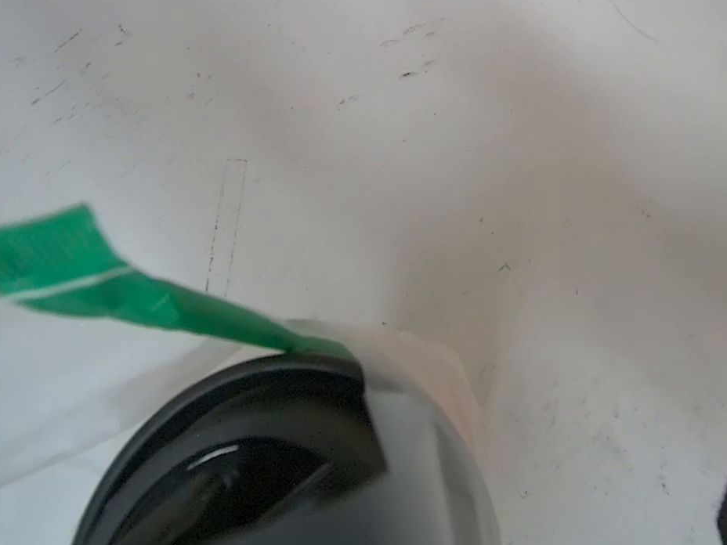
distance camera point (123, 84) Depth: 34.9 cm.
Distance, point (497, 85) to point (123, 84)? 23.0 cm or so.
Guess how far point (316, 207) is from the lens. Roughly 31.3 cm.
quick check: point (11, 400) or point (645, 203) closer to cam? Point (645, 203) is closest.
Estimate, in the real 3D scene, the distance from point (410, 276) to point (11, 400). Approximately 21.4 cm.
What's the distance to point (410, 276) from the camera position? Estimated at 29.6 cm.
